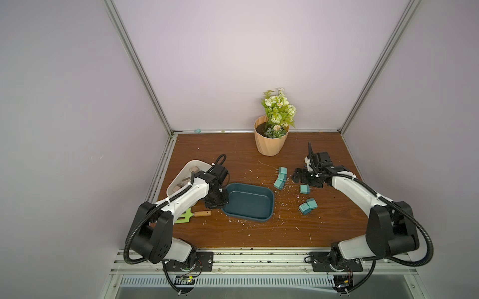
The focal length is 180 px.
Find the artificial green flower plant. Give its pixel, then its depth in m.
(280, 114), 0.924 m
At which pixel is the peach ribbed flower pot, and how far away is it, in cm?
(266, 145), 99.9 cm
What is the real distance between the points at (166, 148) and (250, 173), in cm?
61.0
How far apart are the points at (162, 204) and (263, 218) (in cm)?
47.4
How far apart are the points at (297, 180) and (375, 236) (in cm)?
38.7
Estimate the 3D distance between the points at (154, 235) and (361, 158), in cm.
118.4
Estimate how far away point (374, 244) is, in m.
0.458
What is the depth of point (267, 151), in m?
1.059
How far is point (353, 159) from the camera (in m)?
1.146
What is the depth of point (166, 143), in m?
1.244
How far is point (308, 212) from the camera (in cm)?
86.5
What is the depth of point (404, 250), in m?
0.436
